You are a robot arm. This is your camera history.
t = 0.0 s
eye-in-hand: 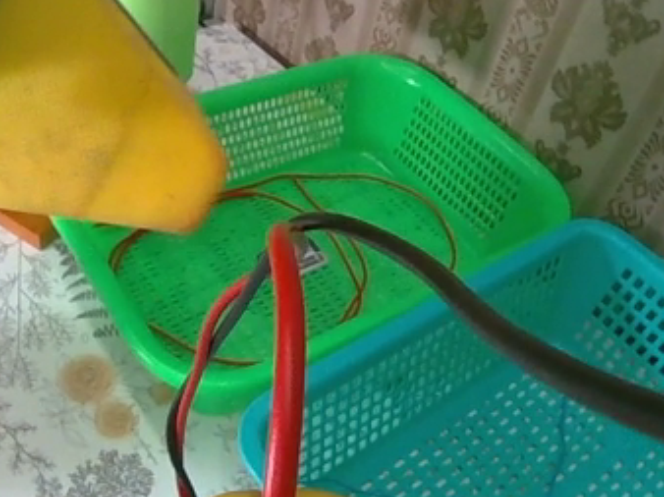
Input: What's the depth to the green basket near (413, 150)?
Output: I'd say 74.2 cm.
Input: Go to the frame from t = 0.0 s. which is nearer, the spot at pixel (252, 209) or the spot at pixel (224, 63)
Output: It looks like the spot at pixel (252, 209) is nearer.
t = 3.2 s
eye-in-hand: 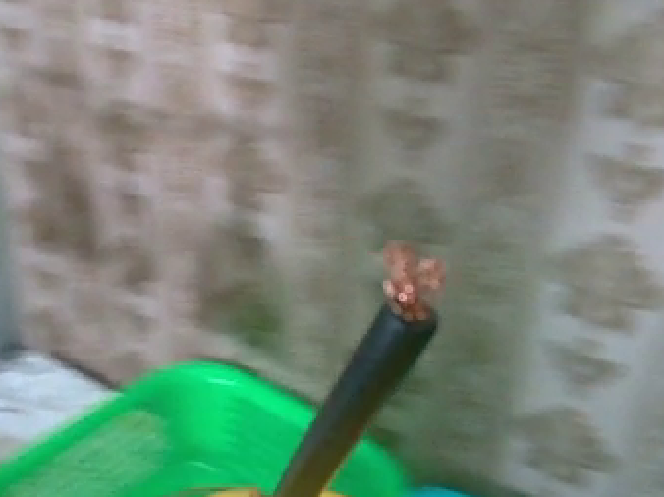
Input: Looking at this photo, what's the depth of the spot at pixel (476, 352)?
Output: The camera is 57.1 cm from the spot at pixel (476, 352).
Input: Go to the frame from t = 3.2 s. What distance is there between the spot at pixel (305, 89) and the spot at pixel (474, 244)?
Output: 16.4 cm or so.
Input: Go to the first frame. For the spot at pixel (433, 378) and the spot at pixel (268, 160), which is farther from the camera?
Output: The spot at pixel (268, 160) is more distant.
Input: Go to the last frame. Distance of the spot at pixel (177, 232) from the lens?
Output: The depth is 69.5 cm.
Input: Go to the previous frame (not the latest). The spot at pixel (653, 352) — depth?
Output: Around 59.8 cm.
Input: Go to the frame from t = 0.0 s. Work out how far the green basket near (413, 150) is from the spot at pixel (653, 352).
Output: I get 27.8 cm.
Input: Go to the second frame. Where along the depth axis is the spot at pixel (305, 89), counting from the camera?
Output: About 56.1 cm.
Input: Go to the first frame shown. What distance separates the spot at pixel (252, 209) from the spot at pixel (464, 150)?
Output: Somewhere around 19.7 cm.
